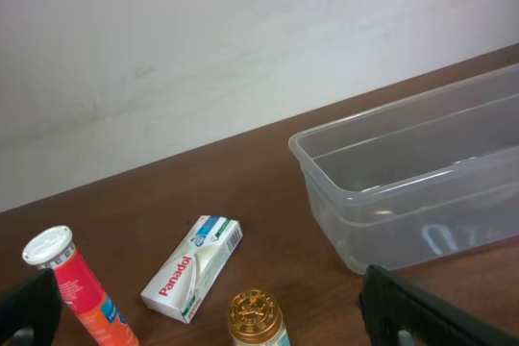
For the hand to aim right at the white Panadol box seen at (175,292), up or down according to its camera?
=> down
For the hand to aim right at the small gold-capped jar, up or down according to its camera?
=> down
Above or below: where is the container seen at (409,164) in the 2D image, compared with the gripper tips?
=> above
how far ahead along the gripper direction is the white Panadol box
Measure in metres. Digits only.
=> 0.139
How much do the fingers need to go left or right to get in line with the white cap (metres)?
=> 0.108 to the left
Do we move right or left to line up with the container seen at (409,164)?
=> right
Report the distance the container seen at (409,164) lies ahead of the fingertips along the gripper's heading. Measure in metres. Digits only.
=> 0.254
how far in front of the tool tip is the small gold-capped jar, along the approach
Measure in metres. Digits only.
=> 0.080
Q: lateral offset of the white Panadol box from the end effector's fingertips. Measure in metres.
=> 0.035 to the left
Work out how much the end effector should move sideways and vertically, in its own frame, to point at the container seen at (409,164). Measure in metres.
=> 0.226 to the right / 0.076 down
